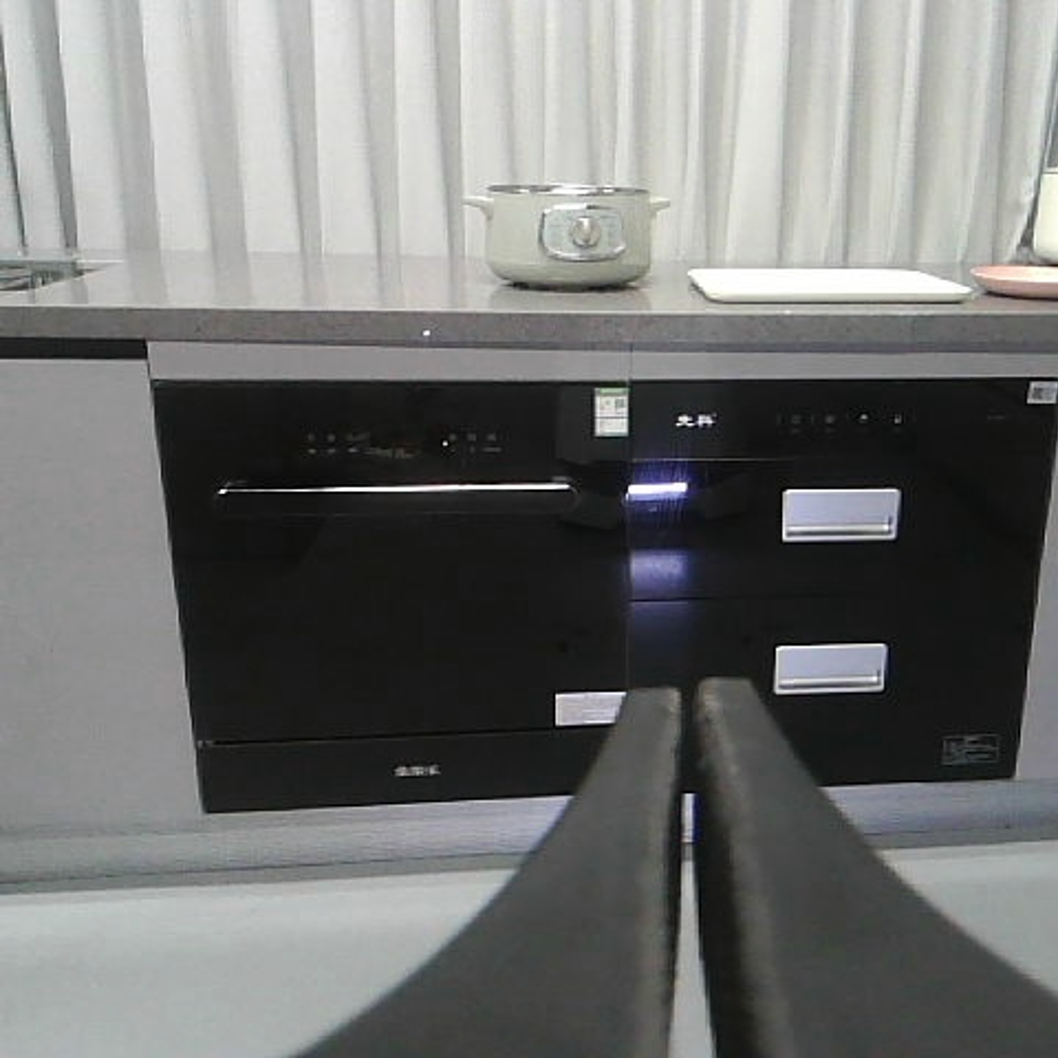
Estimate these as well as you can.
1. Is the claim 'the plate at column 1021, row 281 is not on the left side of the photo' correct?
yes
2. With 12 o'clock as straight ahead, which is closer to the direction of the plate at column 1021, row 281 for a viewer at the camera looking where it looks: 9 o'clock or 3 o'clock?
3 o'clock
